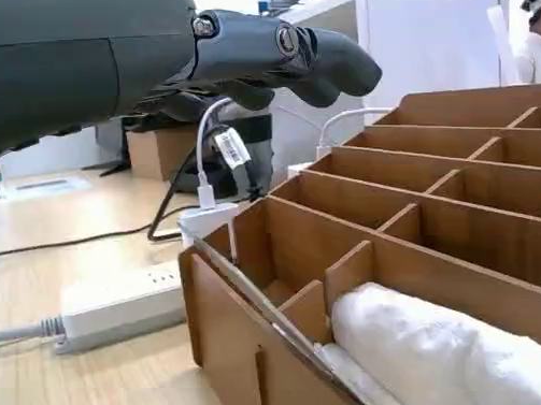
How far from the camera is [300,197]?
0.843 feet

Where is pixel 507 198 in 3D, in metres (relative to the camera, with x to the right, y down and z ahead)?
(0.084, -0.002, 0.165)

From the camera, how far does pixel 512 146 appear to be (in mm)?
188

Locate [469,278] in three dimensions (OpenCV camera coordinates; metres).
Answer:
(0.055, 0.021, 0.129)

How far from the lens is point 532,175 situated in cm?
15.5

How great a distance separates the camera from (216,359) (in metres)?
0.224

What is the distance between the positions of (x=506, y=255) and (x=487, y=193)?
3.4 centimetres

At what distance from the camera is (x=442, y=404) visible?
0.120m

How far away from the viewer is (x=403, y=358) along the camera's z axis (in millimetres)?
133

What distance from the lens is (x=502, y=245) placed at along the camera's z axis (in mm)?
145

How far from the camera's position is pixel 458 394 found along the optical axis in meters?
0.114

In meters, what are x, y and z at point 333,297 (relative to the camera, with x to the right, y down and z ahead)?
(0.023, 0.035, 0.169)

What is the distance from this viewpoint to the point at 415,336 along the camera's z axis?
13.0 cm
